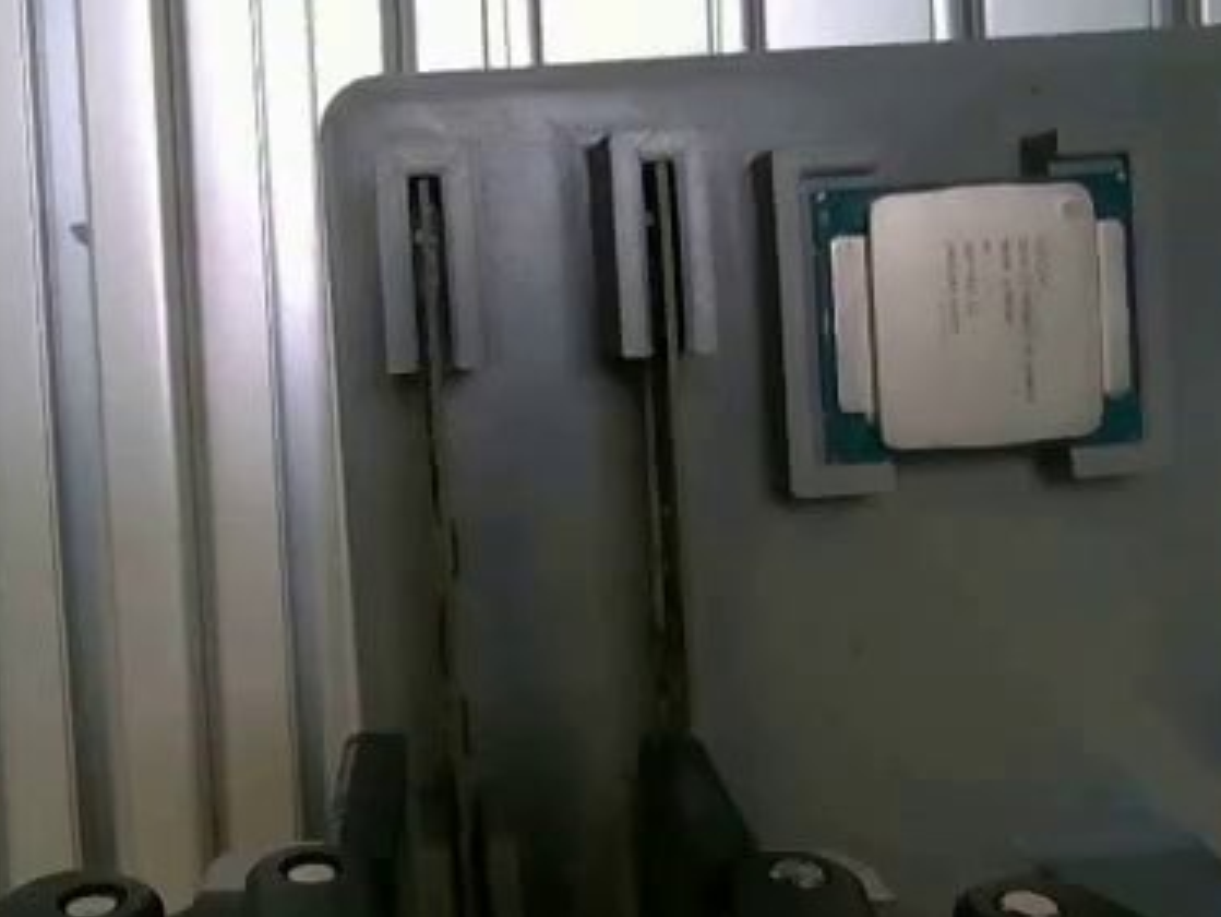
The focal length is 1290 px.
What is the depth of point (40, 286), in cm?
23.1
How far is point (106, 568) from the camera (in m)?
0.234
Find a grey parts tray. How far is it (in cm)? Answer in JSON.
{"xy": [977, 669], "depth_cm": 22.5}
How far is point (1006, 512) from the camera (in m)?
0.224
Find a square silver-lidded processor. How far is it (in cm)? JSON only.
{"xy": [986, 270], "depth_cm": 20.9}
